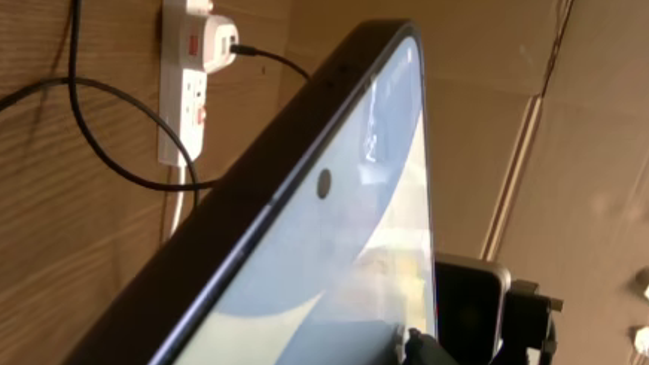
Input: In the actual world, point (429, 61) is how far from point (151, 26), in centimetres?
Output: about 53.6 centimetres
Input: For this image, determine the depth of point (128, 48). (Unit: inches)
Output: about 15.4 inches
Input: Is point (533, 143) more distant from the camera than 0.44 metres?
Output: yes
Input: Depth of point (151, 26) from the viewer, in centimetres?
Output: about 41.6 centimetres
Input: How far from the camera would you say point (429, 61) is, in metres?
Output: about 0.835 metres
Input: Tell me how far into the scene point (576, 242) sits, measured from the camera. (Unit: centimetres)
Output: about 86.5 centimetres
